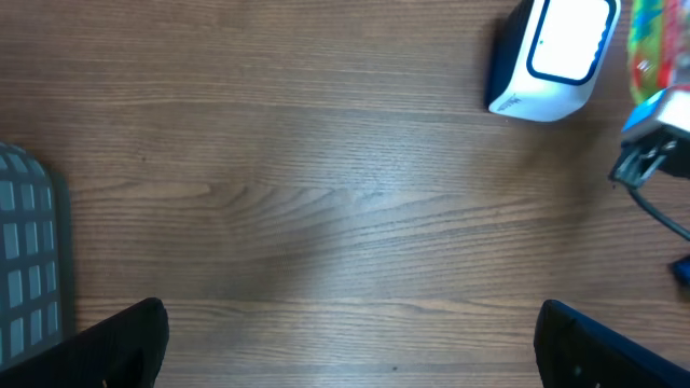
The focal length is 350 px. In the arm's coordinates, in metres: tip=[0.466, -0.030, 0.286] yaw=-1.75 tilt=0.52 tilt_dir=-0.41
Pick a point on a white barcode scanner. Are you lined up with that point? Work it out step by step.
White barcode scanner: pixel (554, 37)
Going straight down, the gripper lands at: (311, 238)
Offset right in the image: about 0.231 m
Offset up in the image: about 0.202 m
Image right, in the arm's axes = (cos(yaw), sin(yaw)) = (cos(-1.75), sin(-1.75)) = (-0.178, -0.984)
Image up, in the arm's axes = (-sin(yaw), cos(yaw)) = (0.984, -0.178)
Move = offset right * image right + offset up * image up = 0.231 * (-0.178, -0.984) + 0.202 * (0.984, -0.178) = (0.158, -0.263) m
New position = tip + move = (0.466, -0.030) + (0.158, -0.263) = (0.624, -0.293) m
Length of the move = sqrt(0.158^2 + (-0.263)^2) = 0.307 m
Lined up (within 0.02 m)? 0.307 >= 0.02, so no
